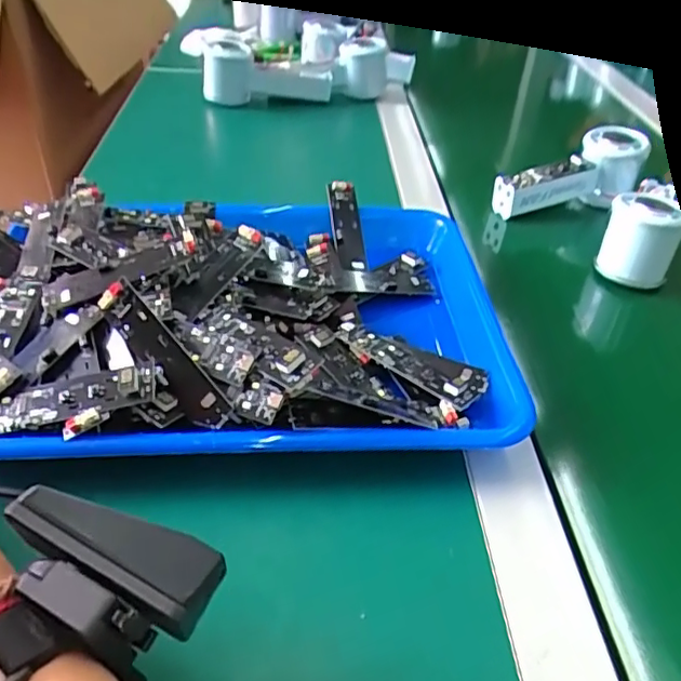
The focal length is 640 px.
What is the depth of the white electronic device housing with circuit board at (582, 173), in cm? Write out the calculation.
Opposite edges: (494, 214), (649, 139)
Physical span ≈ 15.9 cm
Span in pixels = sqrt((649 - 494)^2 + (214 - 139)^2) = 172 px
Depth = focal length * physical span / span in pixels = 640 * 15.9 / 172 = 59.2 cm
